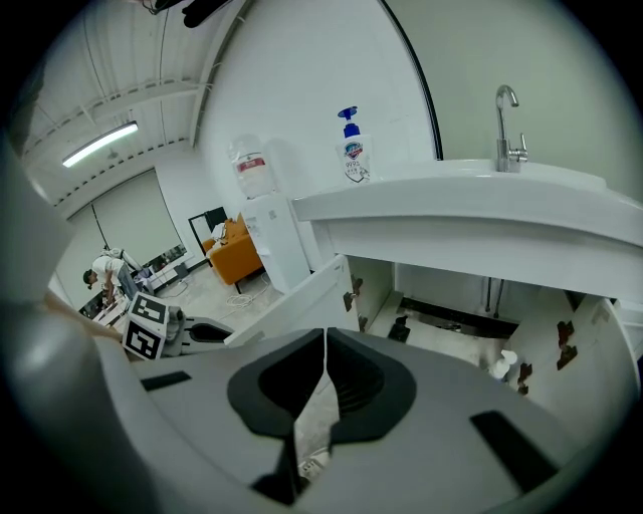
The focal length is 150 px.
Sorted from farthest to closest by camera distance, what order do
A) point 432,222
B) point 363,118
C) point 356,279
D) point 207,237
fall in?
point 207,237 → point 363,118 → point 356,279 → point 432,222

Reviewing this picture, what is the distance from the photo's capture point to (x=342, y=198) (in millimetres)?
228

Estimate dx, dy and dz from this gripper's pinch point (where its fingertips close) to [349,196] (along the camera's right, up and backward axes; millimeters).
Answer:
(46, 143, -112)

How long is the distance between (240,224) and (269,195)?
1.16 m

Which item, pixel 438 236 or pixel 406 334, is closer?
pixel 438 236

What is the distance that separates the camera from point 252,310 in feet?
4.18

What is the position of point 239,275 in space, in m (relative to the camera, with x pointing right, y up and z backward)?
(-0.905, -0.216, -1.517)

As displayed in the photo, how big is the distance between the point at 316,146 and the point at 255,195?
1.806 feet

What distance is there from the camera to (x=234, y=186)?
1.77 m

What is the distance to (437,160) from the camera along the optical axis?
1.673 ft

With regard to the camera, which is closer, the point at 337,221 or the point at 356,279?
the point at 337,221

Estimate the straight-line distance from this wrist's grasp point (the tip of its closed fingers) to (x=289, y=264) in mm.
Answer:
1185

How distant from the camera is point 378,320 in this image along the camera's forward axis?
632 millimetres

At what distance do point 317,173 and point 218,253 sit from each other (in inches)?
47.54

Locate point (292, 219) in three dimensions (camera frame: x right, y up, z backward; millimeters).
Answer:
(-247, 295, -1199)

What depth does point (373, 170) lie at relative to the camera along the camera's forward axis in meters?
0.26

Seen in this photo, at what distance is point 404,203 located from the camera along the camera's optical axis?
0.18 meters

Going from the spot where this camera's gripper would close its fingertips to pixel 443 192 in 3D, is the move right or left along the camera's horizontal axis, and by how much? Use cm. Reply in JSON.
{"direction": "right", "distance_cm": 14.4}

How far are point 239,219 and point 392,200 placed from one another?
2.21m

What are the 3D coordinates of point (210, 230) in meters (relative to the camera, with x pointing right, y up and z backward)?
(-2.171, 0.488, -2.518)

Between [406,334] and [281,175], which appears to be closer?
[406,334]

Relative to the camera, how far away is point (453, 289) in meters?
0.61

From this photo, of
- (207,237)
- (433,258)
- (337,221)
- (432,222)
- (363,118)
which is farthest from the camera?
(207,237)

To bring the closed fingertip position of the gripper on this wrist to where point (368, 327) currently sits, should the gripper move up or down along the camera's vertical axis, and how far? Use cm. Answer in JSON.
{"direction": "down", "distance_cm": 25.4}

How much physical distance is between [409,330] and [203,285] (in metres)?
2.69

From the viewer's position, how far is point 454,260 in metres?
0.19

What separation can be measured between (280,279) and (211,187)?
9.613 ft
